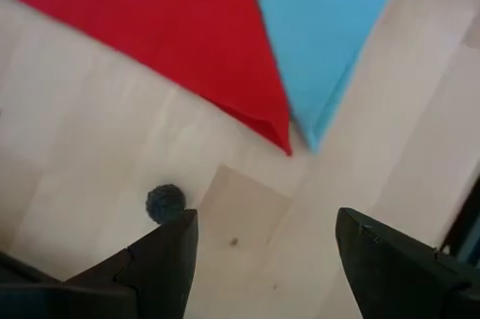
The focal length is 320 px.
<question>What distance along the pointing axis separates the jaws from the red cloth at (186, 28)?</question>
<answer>about 9.8 cm</answer>
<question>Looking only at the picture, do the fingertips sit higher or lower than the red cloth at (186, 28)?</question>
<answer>lower</answer>
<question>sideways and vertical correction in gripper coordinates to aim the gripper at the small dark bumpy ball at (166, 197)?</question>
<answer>4.6 cm left, then 2.2 cm down</answer>
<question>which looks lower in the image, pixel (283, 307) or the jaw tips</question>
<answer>pixel (283, 307)</answer>
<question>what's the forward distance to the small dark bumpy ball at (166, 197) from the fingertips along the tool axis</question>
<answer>about 6.6 cm</answer>
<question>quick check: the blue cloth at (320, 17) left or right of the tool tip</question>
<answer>right</answer>
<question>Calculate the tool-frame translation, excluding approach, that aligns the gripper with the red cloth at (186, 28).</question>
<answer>3.5 cm left, then 6.7 cm up</answer>
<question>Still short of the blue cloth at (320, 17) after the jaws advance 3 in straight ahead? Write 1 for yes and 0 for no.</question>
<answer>1</answer>
